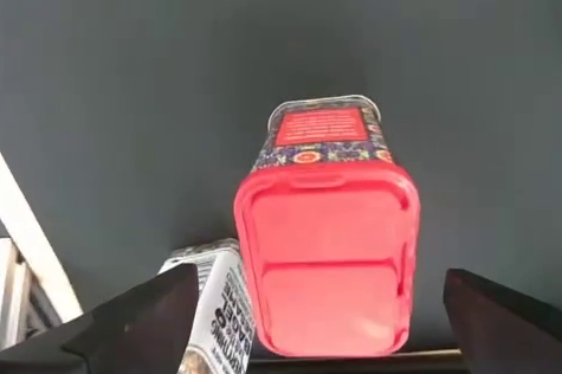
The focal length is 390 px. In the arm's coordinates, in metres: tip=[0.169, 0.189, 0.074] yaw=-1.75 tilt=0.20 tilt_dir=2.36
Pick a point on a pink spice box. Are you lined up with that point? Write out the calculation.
Pink spice box: at (325, 271)
Going straight down, the gripper lands at: (326, 280)
Error right in the image ≈ 0.000 m
Error up in the image ≈ 0.005 m
Image right, in the arm's axes = (cos(yaw), sin(yaw)) = (cos(-1.75), sin(-1.75)) = (-0.178, -0.984)
Image up, in the arm's axes = (-sin(yaw), cos(yaw)) = (0.984, -0.178)
Move = error right × image right + error up × image up = 0.000 × (-0.178, -0.984) + 0.005 × (0.984, -0.178) = (0.005, -0.001) m
Target = tip + move = (0.169, 0.189) + (0.005, -0.001) = (0.174, 0.188) m
Distance to move = √(0.005² + (-0.001)²) = 0.005 m
Lined up (within 0.02 m)? 0.005 < 0.02, so yes
